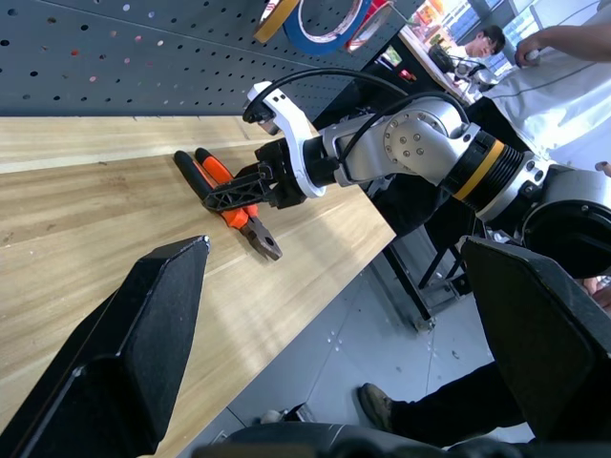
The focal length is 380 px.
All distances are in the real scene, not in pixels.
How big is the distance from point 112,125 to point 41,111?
0.07 m

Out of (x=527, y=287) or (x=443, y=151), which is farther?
(x=443, y=151)

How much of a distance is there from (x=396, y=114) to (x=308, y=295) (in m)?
0.23

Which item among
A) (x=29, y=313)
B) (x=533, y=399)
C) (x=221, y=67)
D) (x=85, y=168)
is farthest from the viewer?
(x=221, y=67)

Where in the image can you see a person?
(563, 57)

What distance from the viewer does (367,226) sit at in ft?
2.15

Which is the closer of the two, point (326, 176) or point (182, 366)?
point (182, 366)

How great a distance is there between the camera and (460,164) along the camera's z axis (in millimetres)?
315

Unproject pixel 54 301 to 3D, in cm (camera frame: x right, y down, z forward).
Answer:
(-17.6, 5.1, 26.3)

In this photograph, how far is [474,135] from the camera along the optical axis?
31.9 centimetres

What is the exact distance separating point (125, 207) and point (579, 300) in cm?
35.2

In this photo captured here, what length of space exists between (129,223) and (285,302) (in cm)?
17.7

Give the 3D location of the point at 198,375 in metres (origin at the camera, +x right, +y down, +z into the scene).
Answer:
(-0.085, 0.116, 0.299)

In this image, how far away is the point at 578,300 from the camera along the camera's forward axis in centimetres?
6.8

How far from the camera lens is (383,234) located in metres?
0.68

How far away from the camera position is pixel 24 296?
0.25 metres

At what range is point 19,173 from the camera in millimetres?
297

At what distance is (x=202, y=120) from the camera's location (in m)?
0.50
